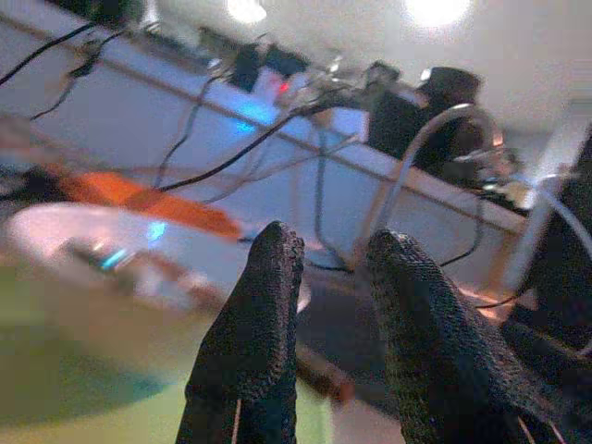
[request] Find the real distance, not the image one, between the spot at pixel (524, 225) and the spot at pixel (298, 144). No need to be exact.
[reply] 58 centimeters
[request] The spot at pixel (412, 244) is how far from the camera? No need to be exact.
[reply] 9 centimeters
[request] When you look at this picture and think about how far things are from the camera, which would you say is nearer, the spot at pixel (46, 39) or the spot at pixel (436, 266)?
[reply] the spot at pixel (436, 266)
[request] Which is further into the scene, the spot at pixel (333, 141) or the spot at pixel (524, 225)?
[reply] the spot at pixel (524, 225)
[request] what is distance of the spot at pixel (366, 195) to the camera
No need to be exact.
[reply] 73 centimeters
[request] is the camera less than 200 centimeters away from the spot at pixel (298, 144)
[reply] yes
